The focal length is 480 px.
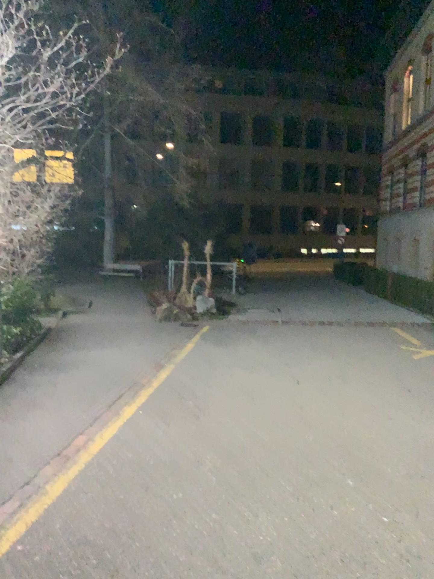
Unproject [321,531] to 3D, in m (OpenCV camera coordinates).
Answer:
(0.60, 1.41, 2.74)

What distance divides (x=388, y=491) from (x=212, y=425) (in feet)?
5.63

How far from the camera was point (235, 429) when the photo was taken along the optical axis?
4316 mm

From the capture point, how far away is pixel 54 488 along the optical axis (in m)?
3.27

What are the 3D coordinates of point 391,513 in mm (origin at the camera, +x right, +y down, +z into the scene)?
(1060, 1394, 2916)

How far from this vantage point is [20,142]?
4.50 m

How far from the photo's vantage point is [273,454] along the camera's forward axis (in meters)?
3.79

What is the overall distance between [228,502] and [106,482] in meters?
0.90

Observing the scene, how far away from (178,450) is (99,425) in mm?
935

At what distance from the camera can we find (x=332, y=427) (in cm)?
436

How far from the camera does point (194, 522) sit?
284cm

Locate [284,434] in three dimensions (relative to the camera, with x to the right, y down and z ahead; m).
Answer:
(0.60, 1.32, 4.20)

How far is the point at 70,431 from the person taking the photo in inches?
167

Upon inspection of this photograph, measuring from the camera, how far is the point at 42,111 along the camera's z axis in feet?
14.2

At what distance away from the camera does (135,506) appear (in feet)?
9.94
